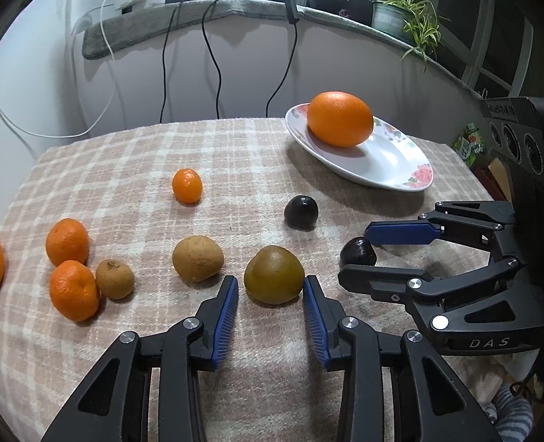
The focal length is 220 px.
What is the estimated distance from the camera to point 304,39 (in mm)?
323

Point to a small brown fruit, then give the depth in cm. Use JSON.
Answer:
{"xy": [115, 279], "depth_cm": 10.0}

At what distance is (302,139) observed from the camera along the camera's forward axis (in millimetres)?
197

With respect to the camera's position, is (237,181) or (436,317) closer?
(436,317)

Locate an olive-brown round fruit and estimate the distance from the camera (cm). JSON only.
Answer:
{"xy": [274, 274], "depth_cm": 10.7}

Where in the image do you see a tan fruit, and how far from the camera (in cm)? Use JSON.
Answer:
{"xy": [197, 257], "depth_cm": 11.2}

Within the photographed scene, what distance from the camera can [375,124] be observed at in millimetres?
262

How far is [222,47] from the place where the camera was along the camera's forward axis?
31.2 cm

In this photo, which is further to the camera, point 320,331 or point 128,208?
point 128,208

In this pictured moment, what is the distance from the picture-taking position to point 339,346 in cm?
6.8

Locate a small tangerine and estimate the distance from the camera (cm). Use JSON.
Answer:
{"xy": [187, 185], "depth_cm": 15.5}

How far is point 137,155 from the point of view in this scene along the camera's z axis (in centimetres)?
19.7

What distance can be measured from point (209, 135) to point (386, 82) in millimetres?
478

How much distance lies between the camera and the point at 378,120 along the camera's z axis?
0.26 m

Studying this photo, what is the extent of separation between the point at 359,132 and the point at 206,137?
6.67 inches

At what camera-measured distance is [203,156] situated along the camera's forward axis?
205mm

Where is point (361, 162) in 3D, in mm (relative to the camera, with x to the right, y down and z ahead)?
(102, -67, 228)

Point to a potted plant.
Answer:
[403, 14]

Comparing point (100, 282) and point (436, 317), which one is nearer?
point (436, 317)

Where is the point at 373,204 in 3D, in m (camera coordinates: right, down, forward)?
(0.096, -0.016, 0.191)

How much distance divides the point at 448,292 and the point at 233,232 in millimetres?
136

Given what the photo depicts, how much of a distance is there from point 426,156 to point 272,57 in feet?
1.14
